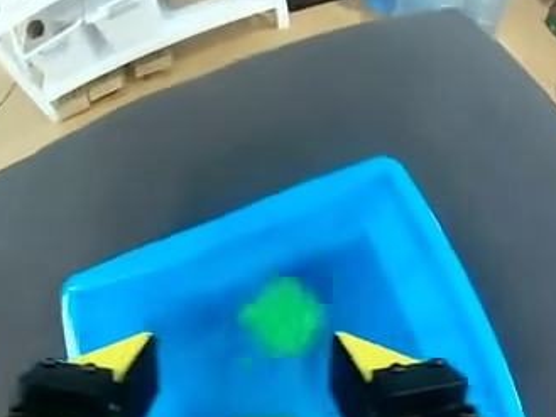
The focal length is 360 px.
far object the spot at 333,146 vs the spot at 276,10: The spot at 276,10
closer to camera (the spot at 271,269 vs the spot at 306,200): The spot at 306,200
measured distance the spot at 276,10 to the spot at 303,4: 17cm
